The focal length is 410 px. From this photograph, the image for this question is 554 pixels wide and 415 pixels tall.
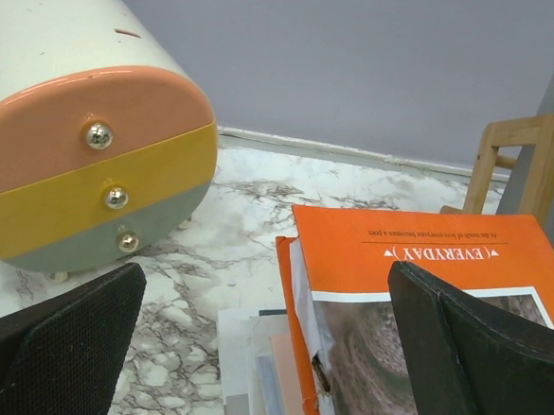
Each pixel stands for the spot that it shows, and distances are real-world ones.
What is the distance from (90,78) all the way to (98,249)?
0.198 metres

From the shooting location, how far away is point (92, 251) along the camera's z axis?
0.431 metres

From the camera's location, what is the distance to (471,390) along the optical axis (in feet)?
0.278

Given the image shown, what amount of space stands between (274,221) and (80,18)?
0.318 meters

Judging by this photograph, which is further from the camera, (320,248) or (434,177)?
(434,177)

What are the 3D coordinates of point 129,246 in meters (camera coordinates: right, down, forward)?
(-0.159, 0.042, 0.444)

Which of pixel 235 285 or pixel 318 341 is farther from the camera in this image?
pixel 235 285

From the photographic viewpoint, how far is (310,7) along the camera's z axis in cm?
49.6

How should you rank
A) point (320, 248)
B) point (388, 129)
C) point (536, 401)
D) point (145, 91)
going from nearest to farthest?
point (536, 401) → point (320, 248) → point (145, 91) → point (388, 129)

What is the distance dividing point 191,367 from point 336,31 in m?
0.432

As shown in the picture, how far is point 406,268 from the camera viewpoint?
13.2 cm

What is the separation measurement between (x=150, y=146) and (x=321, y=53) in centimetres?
28.5

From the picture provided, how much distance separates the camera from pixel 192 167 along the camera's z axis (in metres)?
0.426

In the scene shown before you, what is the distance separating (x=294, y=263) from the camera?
214mm

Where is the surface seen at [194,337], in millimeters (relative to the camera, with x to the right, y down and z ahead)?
(-90, 142, 447)

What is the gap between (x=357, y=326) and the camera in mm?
187

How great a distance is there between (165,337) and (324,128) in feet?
1.263

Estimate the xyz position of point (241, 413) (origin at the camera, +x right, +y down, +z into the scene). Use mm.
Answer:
(-35, 199, 389)

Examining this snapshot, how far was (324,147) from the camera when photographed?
2.137 ft

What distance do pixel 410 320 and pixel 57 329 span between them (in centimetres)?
9.6

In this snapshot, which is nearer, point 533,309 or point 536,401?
point 536,401

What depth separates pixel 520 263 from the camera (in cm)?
24.5

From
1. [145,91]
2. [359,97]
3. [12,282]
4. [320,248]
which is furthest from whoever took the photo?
[359,97]
